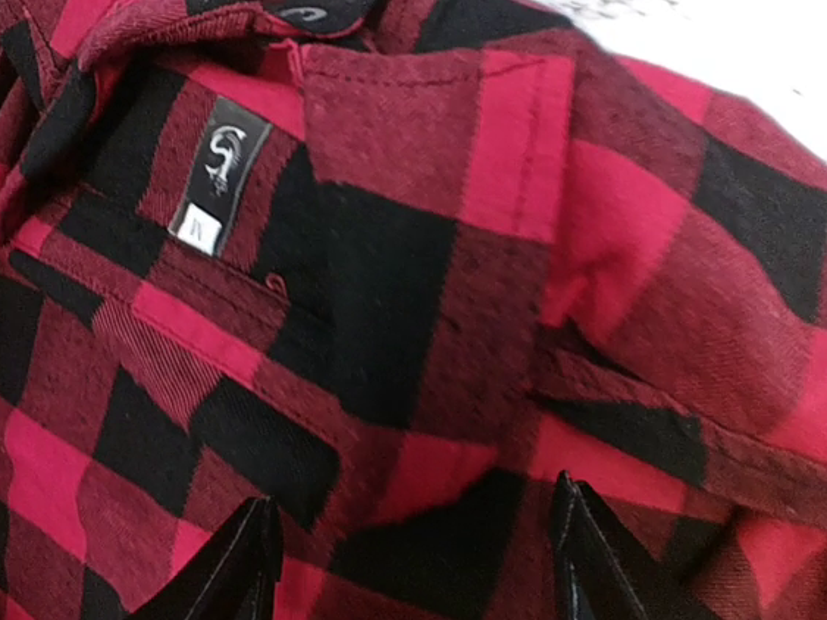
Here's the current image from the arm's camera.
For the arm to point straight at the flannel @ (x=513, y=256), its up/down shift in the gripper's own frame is 2 inches up.
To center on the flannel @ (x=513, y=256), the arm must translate right.
